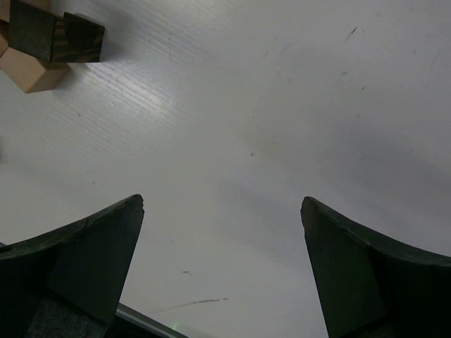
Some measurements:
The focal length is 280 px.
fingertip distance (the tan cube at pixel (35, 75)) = 0.183 m
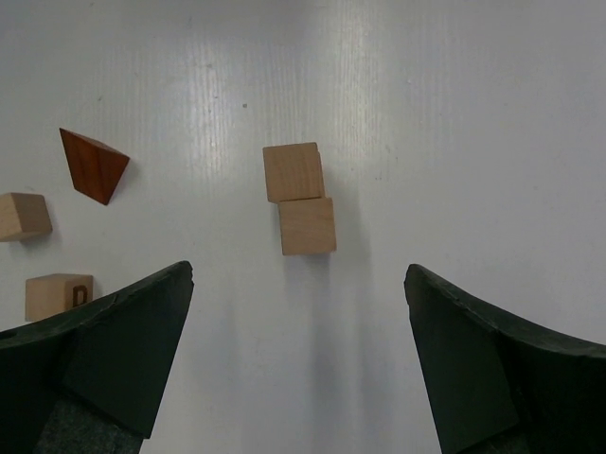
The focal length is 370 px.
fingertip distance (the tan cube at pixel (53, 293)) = 0.205 m
